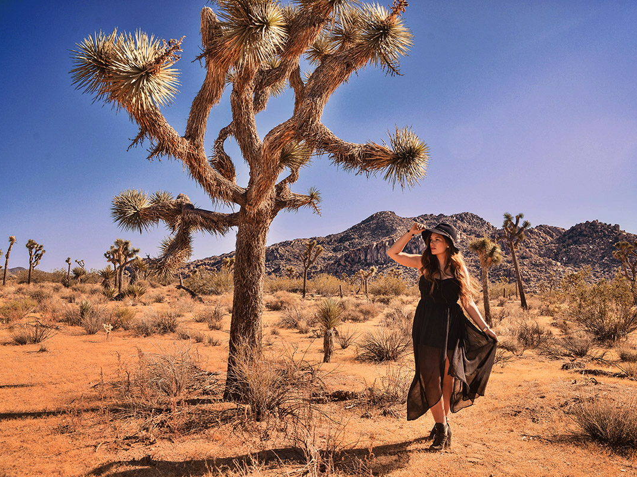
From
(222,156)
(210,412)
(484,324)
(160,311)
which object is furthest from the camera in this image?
(160,311)

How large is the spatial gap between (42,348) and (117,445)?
6.59 meters

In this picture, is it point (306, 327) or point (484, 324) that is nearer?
point (484, 324)

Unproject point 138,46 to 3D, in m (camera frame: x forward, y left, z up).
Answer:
(4.49, 2.39, 2.55)

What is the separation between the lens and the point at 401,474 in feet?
9.89

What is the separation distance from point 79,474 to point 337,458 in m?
2.26

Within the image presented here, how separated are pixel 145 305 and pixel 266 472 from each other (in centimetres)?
1764

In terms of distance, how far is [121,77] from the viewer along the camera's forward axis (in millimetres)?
4201

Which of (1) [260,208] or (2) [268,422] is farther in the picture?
(1) [260,208]

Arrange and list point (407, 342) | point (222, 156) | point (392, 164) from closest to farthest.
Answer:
point (392, 164), point (222, 156), point (407, 342)

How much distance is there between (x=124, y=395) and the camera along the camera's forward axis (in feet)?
14.6

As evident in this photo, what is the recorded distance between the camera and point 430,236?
373cm

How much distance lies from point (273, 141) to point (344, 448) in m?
4.10

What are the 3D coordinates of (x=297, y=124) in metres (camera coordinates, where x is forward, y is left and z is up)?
(5.05, 0.31, 1.73)

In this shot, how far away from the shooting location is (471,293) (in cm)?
367

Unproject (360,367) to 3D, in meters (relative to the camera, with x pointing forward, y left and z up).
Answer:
(7.56, -0.96, -2.93)

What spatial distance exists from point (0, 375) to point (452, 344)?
317 inches

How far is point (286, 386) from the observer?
14.0ft

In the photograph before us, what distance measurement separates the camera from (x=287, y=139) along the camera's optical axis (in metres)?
5.12

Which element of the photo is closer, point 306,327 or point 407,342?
point 407,342

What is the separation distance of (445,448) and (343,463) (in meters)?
1.21

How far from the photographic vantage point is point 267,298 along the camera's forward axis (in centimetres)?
2223

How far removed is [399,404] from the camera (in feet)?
16.6
